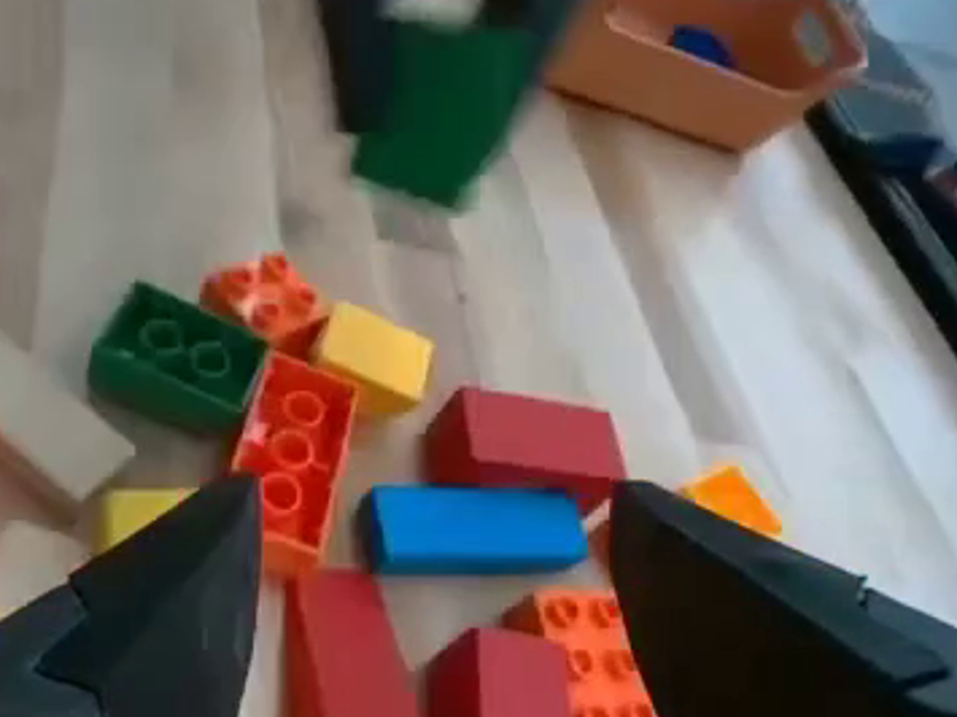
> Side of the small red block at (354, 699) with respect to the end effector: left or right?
left
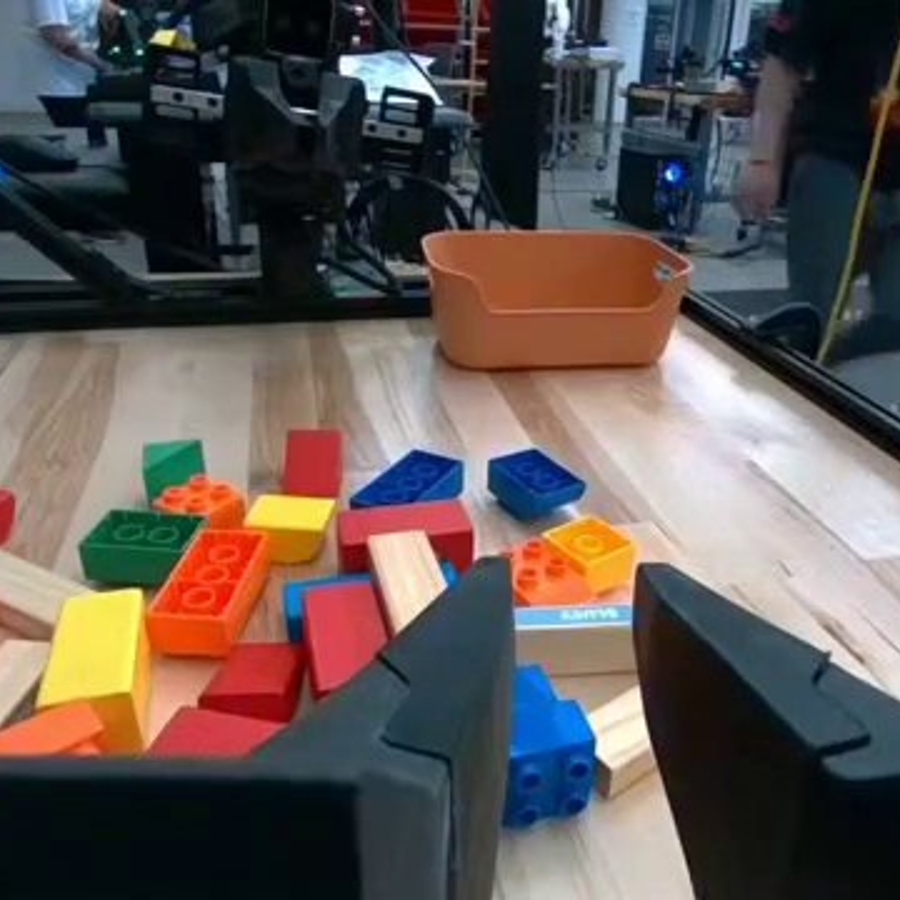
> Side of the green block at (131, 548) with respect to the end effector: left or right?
left
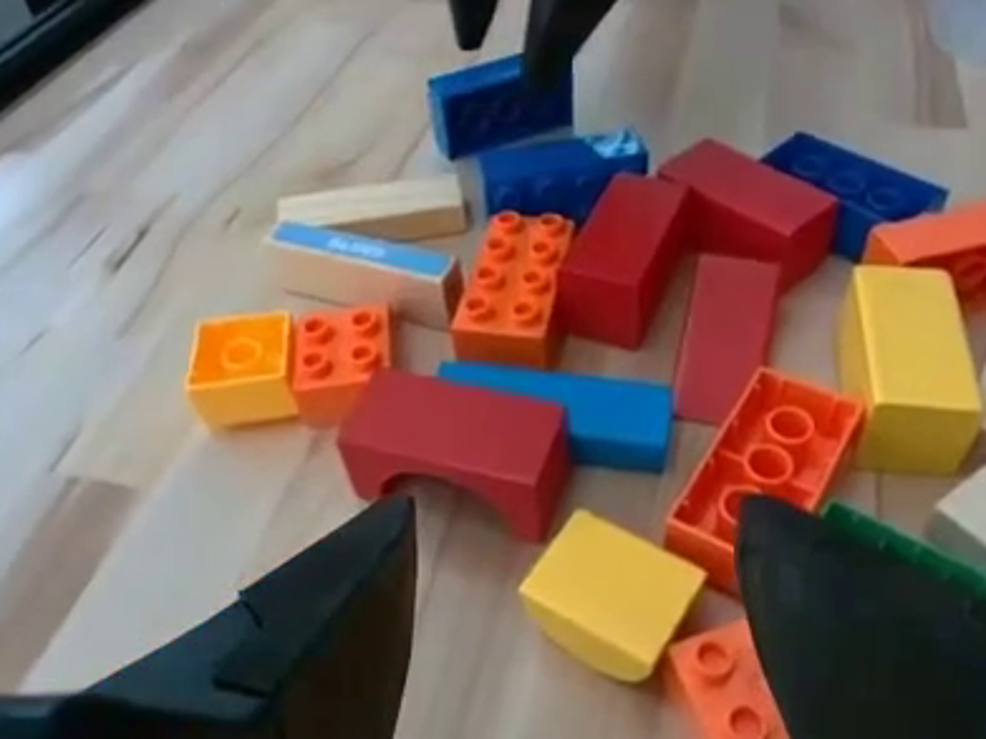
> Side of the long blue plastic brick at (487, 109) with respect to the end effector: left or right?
left
